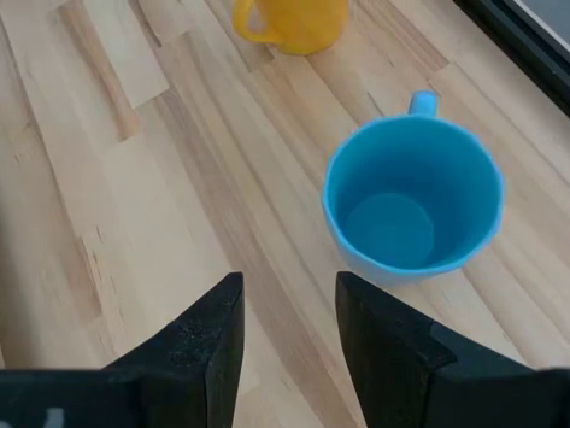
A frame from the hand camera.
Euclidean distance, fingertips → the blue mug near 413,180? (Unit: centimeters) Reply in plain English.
The distance separating the blue mug near 413,180 from the fingertips is 18.6 cm.
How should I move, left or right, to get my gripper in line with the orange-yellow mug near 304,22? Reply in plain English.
Measured against the claw, the orange-yellow mug near 304,22 lies right.
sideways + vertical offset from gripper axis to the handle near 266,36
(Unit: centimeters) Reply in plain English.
The sideways and vertical offset from the gripper's axis to the handle near 266,36 is 0.4 cm left and 8.5 cm up.
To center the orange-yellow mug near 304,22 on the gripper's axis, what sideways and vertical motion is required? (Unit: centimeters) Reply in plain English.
In the gripper frame, pointing the fingers straight at the orange-yellow mug near 304,22 calls for a shift of 2.6 cm right and 9.5 cm up.
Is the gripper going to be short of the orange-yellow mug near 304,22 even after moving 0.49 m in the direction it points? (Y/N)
N
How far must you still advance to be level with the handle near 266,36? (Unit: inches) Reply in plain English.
For the fingertips to be even with the handle near 266,36, the arm must advance 10.2 in.
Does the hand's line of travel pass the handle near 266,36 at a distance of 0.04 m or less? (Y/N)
N
